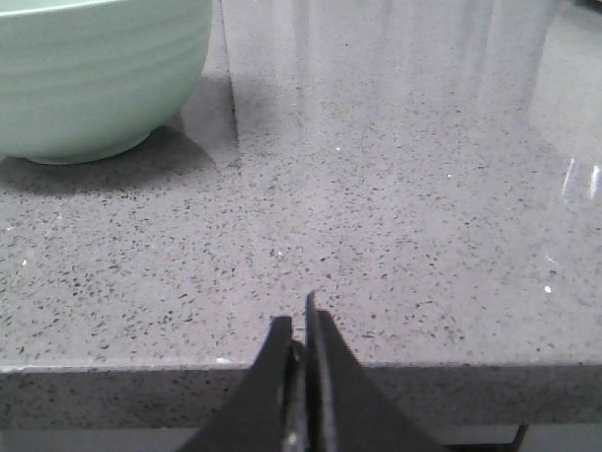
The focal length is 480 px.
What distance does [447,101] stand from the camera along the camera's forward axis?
1.191 ft

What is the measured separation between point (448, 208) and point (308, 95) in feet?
0.583

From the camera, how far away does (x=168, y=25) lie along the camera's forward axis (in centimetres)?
23.9

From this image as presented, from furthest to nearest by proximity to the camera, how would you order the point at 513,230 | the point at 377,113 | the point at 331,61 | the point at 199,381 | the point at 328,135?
the point at 331,61, the point at 377,113, the point at 328,135, the point at 513,230, the point at 199,381

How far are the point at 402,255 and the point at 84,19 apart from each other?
172mm

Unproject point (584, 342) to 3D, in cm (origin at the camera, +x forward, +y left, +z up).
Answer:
(17.7, -10.1, -4.2)

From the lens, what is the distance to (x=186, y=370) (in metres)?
0.171

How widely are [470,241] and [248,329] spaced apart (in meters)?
0.111

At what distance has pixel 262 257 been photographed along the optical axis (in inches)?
8.61

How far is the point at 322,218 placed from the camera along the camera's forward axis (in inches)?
9.53

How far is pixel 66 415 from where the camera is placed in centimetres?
18.2

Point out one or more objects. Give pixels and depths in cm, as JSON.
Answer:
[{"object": "bowl", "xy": [110, 77], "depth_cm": 23.2}]

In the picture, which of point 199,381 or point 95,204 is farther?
point 95,204

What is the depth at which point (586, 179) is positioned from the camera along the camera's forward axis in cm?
26.8

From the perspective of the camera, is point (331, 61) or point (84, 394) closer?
point (84, 394)

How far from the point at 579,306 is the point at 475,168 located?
110 millimetres

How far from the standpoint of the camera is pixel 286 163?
0.954 feet

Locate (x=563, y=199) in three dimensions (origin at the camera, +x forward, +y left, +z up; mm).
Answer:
(252, -134, 13)
